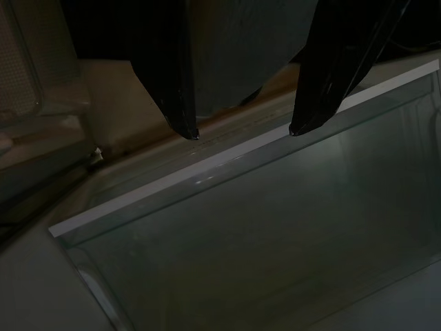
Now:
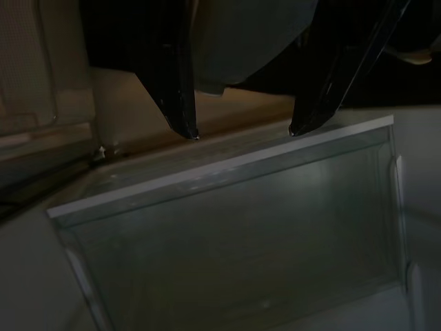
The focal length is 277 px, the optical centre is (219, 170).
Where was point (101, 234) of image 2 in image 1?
[116, 246]
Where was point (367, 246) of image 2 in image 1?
[412, 214]
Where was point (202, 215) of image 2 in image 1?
[228, 207]
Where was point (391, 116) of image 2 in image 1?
[435, 61]
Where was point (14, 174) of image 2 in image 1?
[0, 193]
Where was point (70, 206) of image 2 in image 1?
[75, 220]
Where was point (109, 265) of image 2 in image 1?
[130, 279]
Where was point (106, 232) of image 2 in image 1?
[122, 244]
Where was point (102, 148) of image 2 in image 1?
[98, 149]
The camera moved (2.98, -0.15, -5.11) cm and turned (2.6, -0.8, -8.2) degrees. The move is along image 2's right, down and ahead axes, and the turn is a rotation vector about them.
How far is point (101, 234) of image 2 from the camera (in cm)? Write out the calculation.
Match in image 1: (116, 246)
Lens distortion: small
Without the rotation = (116, 246) rotated by (-2.6, 0.8, 8.2) degrees = (108, 244)
Parallax in y = 244 - 234 = 10 px
Pixels from centre = 244 - 170 = 74 px
Depth = (focal length × move down - pixels from centre × move ahead) / parallax = (277 × (-0.15) - 74 × (-5.11)) / 10 = (-41.55 - (-378.14)) / 10 = 336.59 / 10 = 33.7 cm
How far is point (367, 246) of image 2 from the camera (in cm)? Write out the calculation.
Match in image 1: (412, 214)
Lens distortion: small
Without the rotation = (412, 214) rotated by (-2.6, 0.8, 8.2) degrees = (411, 255)
Parallax in x = 411 - 367 = 44 px
Pixels from centre = 411 - 219 = 192 px
Depth = (focal length × move right - pixels from centre × move ahead) / parallax = (277 × 2.98 - 192 × (-5.11)) / 44 = (825.46 - (-981.12)) / 44 = 1806.58 / 44 = 41.1 cm
